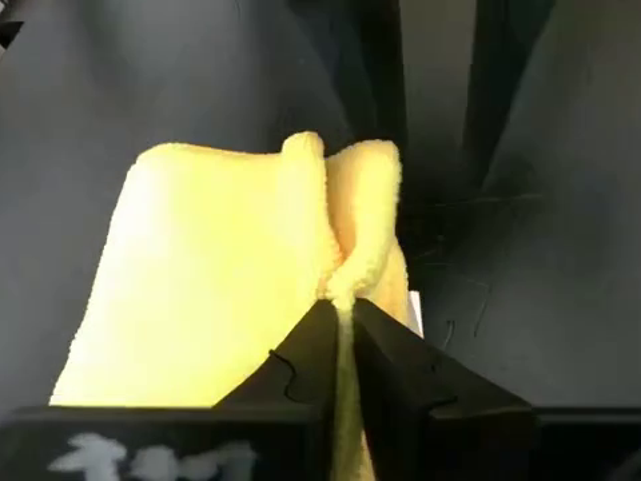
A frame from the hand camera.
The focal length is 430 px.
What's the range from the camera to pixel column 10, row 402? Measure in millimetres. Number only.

151

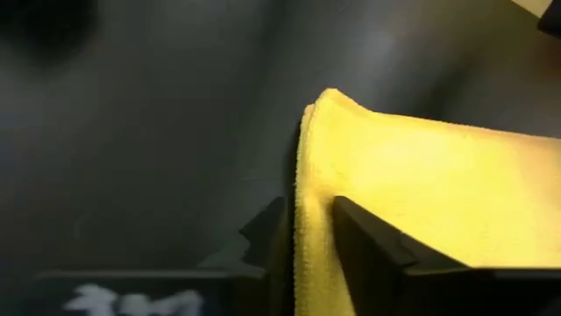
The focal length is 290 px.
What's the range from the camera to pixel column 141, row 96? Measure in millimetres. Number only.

109

